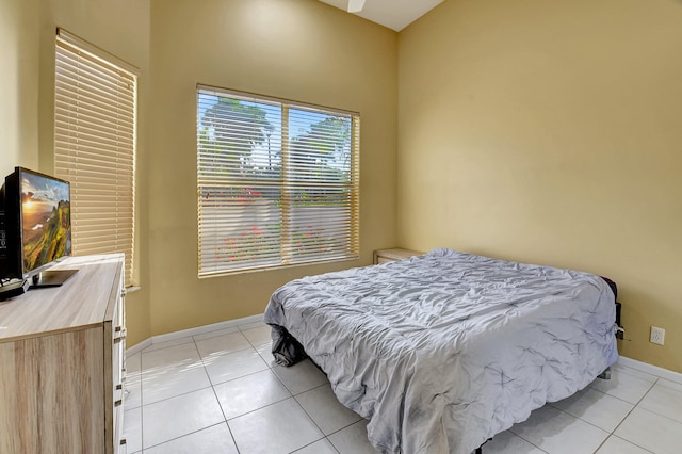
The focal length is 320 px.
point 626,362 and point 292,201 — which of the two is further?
point 292,201

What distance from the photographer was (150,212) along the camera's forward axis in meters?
2.78

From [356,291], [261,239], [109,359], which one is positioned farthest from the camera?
[261,239]

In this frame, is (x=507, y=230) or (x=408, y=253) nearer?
(x=507, y=230)

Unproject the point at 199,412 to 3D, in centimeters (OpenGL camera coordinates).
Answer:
(-86, -113, -193)

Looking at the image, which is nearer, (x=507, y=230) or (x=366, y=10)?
(x=507, y=230)

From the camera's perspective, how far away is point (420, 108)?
4.00 m

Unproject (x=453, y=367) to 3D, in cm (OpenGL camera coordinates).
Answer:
(47, -59, -133)

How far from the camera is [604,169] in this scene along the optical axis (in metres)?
2.49

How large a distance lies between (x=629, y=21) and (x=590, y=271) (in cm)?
189

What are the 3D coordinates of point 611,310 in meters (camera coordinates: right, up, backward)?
(1.82, -0.56, -2.15)

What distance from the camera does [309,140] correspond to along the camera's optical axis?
3.62 m

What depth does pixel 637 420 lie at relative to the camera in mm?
1829

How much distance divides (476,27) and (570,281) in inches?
108

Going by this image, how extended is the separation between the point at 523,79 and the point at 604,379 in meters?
2.57

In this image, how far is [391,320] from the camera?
1.75 meters

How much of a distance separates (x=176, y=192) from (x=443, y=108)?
9.93 ft

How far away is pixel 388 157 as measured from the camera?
13.9ft

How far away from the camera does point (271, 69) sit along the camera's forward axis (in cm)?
330

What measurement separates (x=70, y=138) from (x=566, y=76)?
12.6 feet

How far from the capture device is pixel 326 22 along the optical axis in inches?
144

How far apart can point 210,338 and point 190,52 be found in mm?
2635

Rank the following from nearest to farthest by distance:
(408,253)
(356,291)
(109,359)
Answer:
(109,359) < (356,291) < (408,253)
